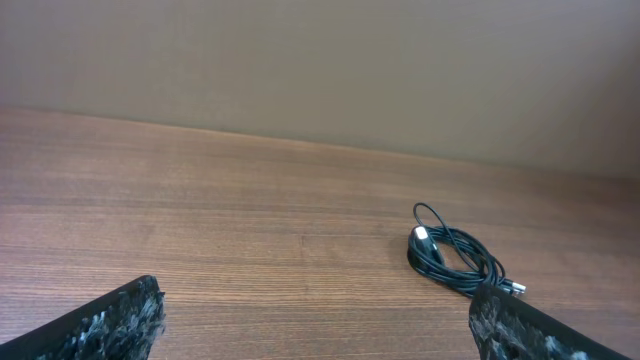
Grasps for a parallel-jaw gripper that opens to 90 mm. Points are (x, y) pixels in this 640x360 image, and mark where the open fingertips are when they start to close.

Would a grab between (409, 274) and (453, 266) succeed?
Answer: Yes

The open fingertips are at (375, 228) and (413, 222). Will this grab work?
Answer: No

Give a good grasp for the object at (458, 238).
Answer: [[411, 274], [445, 257]]

